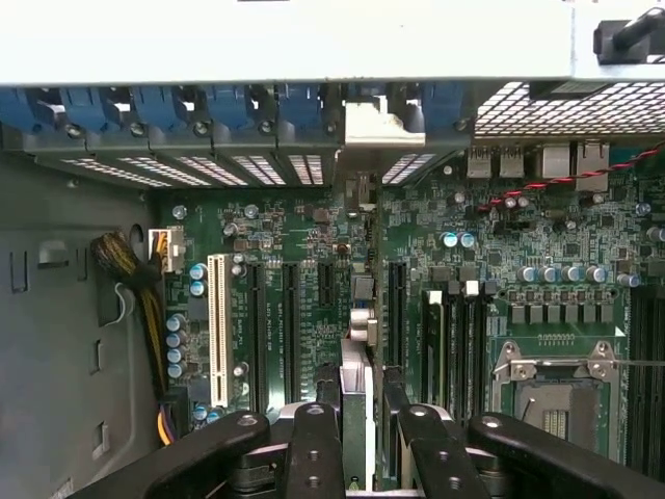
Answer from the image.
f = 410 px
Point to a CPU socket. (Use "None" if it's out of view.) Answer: (555,386)
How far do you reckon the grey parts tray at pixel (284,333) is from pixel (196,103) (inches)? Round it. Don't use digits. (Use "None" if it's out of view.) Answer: None
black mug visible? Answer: no
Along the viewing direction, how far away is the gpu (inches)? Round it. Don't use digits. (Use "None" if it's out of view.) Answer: five inches
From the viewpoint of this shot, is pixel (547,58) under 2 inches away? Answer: no
